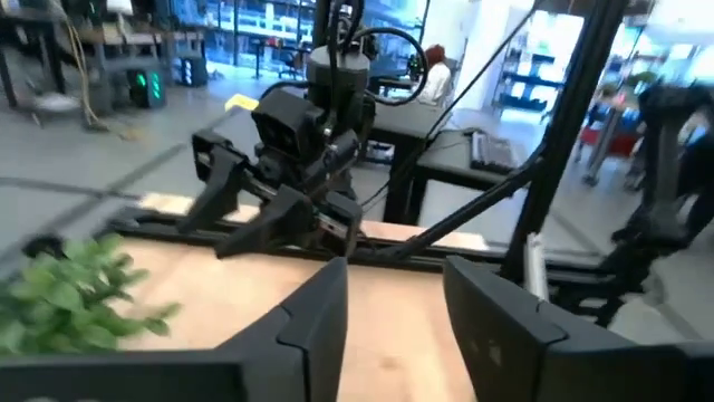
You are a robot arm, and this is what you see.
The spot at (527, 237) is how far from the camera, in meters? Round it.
0.65 meters
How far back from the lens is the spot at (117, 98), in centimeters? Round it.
432 centimeters
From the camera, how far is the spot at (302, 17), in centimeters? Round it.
502 centimeters
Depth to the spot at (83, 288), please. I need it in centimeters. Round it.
30 centimeters
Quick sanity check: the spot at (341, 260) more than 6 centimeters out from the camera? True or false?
true
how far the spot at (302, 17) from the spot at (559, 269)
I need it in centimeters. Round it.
525 centimeters
